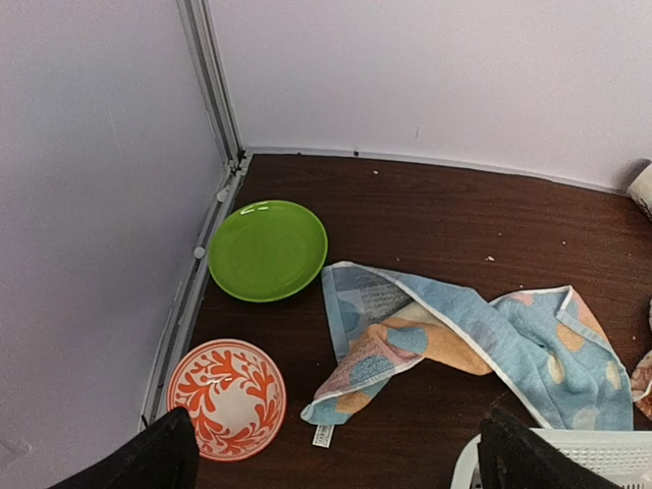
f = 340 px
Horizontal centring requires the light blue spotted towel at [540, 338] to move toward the left.
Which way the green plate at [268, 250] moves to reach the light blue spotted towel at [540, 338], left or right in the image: right.
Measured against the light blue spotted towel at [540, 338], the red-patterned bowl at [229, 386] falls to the left in the image.
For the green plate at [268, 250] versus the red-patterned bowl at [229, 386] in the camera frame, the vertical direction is up.
